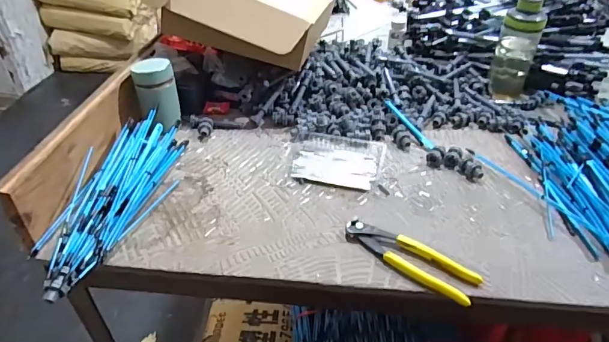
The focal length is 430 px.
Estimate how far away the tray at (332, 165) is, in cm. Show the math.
Edge pixels: (296, 153), (380, 167)
Actual span ~ 13.6 cm
Span in the image = sqrt((380 - 296)**2 + (167 - 153)**2) = 85 px
Depth = focal length * actual span / span in the image = 430 * 13.6 / 85 = 68.8 cm
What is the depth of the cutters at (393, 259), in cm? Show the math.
Edge pixels: (353, 219), (477, 285)
Actual span ~ 17.2 cm
Span in the image = sqrt((477 - 353)**2 + (285 - 219)**2) = 140 px
Depth = focal length * actual span / span in the image = 430 * 17.2 / 140 = 52.8 cm
